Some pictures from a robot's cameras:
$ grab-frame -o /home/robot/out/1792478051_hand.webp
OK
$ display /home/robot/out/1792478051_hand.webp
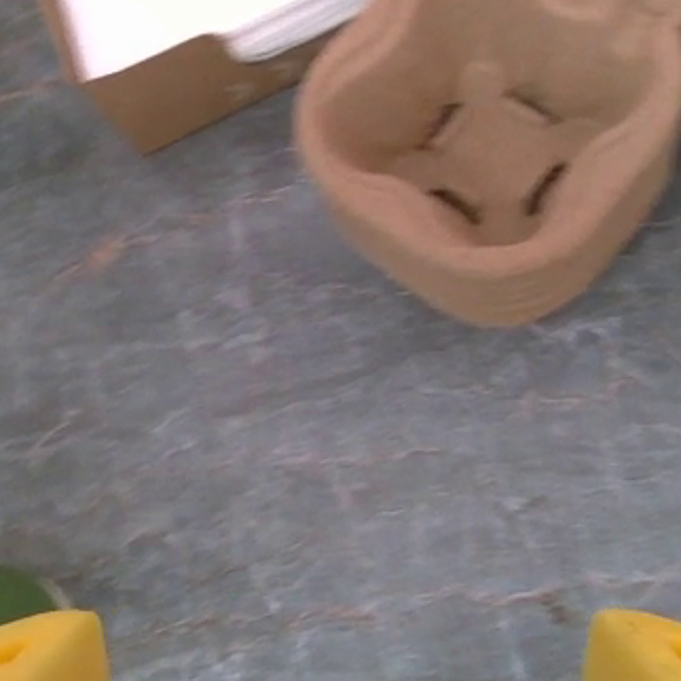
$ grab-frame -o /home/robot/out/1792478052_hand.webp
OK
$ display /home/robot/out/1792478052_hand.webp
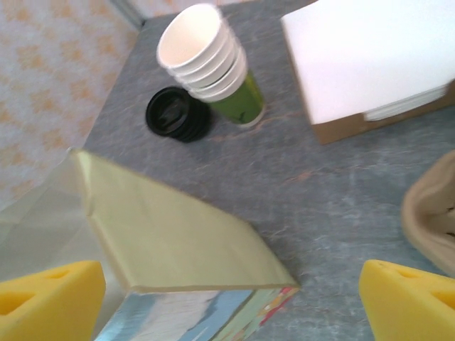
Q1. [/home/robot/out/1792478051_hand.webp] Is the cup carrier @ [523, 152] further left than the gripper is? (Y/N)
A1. N.

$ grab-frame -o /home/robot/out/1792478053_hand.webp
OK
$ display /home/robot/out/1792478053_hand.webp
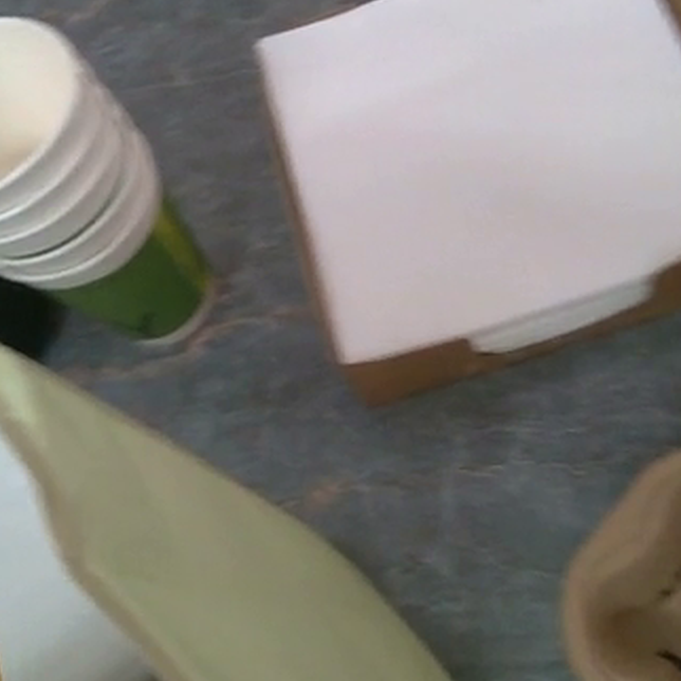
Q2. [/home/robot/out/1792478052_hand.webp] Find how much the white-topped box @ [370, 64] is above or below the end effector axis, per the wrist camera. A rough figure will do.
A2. Around 0.04 m up, I think.

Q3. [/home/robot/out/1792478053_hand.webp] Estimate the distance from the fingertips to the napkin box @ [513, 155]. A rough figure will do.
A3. Estimated at 0.34 m.

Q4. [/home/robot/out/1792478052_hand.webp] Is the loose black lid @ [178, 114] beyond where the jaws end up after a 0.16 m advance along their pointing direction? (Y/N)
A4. Y.

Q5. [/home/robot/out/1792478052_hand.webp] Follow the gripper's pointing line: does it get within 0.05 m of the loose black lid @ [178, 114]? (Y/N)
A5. N.

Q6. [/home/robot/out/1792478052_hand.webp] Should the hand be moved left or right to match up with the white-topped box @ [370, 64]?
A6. right

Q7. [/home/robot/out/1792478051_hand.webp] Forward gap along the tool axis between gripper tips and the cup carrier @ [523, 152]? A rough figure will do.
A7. 0.21 m in the pointing direction.

